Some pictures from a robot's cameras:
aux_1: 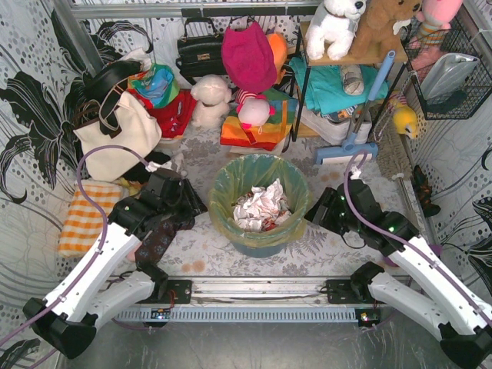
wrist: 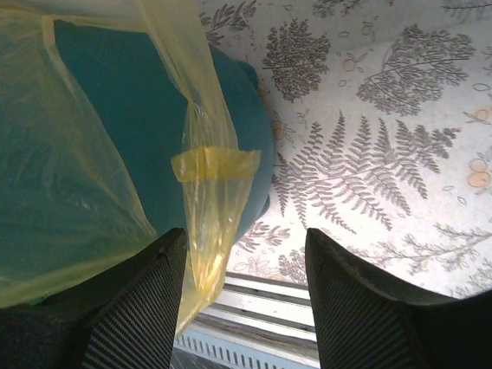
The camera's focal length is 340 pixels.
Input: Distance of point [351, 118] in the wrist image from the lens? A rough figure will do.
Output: 0.26 meters
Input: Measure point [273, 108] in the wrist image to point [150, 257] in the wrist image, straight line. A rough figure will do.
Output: 0.21 meters
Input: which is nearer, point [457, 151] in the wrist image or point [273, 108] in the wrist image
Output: point [457, 151] in the wrist image
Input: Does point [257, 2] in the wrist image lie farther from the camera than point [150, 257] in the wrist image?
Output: yes
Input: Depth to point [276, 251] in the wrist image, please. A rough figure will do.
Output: 0.33 meters
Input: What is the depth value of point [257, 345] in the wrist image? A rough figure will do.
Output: 0.37 meters
